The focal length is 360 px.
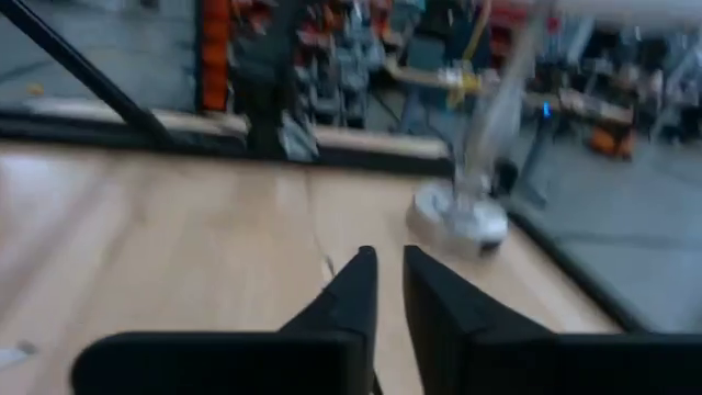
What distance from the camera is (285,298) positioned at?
317 millimetres

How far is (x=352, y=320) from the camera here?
0.062m

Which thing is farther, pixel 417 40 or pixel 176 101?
pixel 176 101

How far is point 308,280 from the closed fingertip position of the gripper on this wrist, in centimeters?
24.7

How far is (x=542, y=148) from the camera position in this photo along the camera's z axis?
2727 mm

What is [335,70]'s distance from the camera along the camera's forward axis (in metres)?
2.006

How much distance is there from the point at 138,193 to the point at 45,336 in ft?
0.641

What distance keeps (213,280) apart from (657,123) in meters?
6.079

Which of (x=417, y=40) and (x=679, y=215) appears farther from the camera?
(x=679, y=215)

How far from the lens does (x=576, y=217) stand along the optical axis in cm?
259.6

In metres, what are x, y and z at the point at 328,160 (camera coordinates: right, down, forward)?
(-0.037, -0.060, 0.549)

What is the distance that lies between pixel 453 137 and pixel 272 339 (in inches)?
141.65

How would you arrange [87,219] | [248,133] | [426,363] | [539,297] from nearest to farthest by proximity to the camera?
[426,363] < [87,219] < [539,297] < [248,133]

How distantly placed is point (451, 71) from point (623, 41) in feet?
12.414

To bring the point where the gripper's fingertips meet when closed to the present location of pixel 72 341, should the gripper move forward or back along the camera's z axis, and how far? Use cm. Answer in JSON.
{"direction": "forward", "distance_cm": 13.5}

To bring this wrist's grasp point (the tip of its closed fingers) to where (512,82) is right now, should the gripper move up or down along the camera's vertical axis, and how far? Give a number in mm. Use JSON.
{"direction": "up", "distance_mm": 143}

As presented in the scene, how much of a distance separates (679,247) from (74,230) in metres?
3.390

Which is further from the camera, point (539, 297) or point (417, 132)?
point (417, 132)

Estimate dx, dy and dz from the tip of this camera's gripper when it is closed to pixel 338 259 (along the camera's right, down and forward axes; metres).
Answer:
(-0.026, 0.045, 0.269)

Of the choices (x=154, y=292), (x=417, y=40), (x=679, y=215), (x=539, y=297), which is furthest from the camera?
(x=679, y=215)

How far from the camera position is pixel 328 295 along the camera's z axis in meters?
0.072

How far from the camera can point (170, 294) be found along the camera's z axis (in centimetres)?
29.5

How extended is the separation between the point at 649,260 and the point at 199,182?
281.3cm

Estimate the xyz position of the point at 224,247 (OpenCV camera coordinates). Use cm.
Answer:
(-13.0, 4.8, 35.9)

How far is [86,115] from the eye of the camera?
1.691 ft

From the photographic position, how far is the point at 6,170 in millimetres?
396

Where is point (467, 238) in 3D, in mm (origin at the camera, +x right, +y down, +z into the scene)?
(135, 46, 417)
